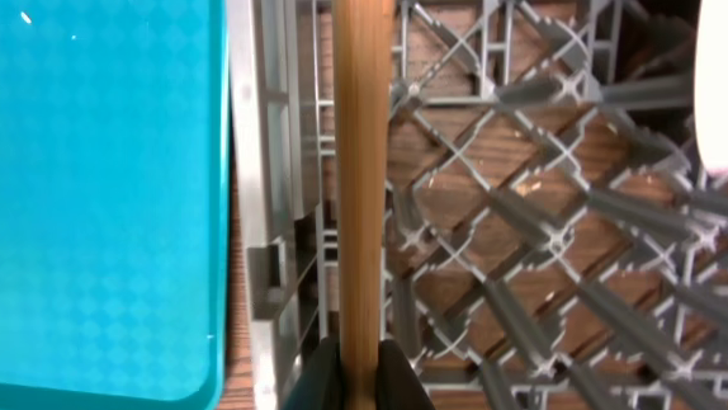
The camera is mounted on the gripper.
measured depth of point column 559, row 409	0.262 metres
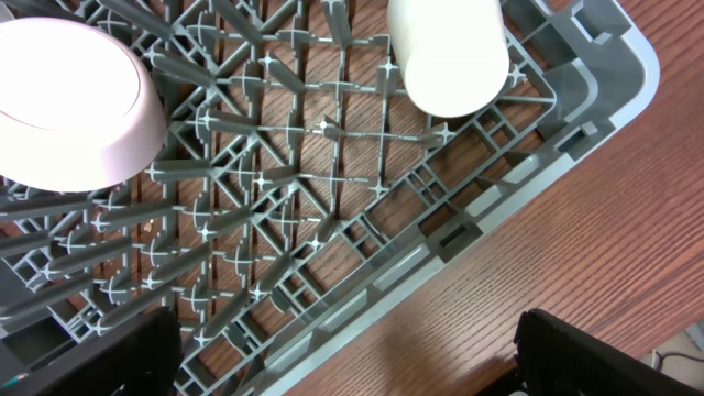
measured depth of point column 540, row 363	0.085 metres
